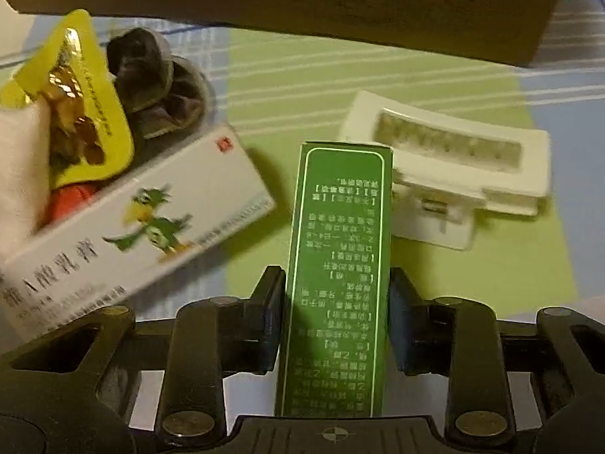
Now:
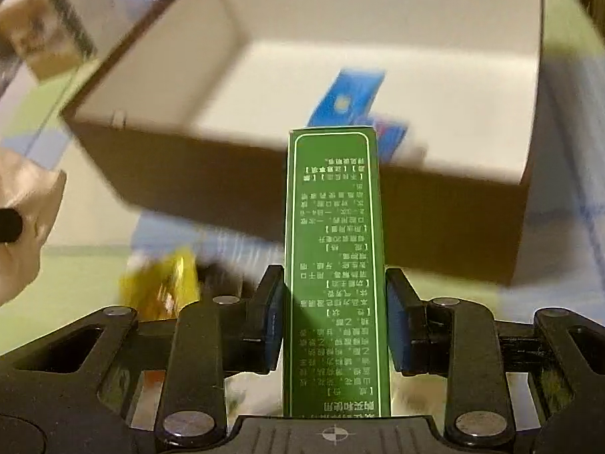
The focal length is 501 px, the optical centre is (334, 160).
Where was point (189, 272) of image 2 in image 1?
[93, 50]
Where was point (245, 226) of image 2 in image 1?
[172, 0]
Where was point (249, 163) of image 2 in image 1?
out of view
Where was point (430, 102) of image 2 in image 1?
out of view
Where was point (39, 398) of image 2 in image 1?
on the gripper
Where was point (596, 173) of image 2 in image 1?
out of view
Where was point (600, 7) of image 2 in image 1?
out of view
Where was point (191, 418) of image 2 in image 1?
on the gripper
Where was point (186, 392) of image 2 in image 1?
on the gripper
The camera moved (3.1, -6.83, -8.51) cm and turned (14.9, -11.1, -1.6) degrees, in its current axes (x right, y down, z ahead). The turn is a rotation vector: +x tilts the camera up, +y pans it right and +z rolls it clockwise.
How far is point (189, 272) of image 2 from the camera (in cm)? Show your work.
Same point in image 1: (93, 50)
Lens distortion: too large to triangulate
Estimated depth ~ 31.4 cm
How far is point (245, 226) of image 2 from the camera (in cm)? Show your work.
Same point in image 1: (172, 0)
Lens distortion: too large to triangulate
Estimated depth ~ 36.4 cm
